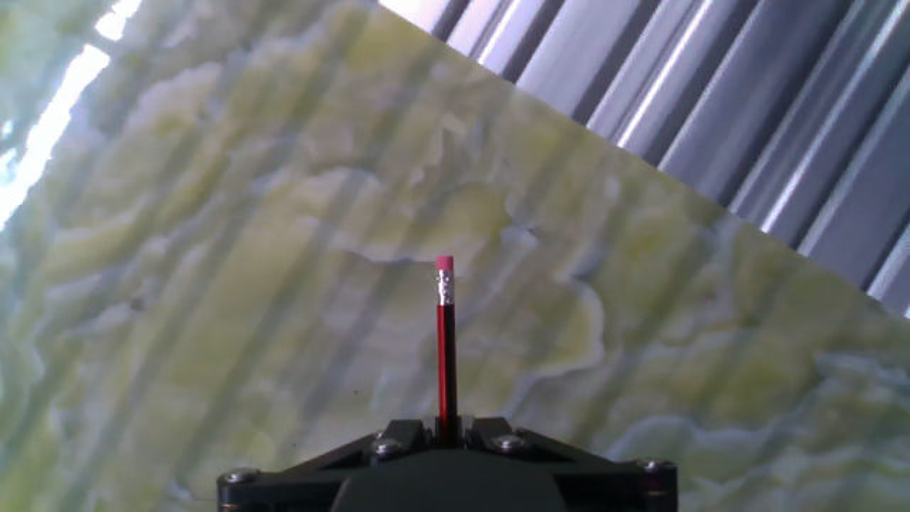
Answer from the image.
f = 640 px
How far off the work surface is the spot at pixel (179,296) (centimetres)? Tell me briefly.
It's 0.0 centimetres up.
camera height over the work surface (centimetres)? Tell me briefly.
The camera is at 31.1 centimetres.
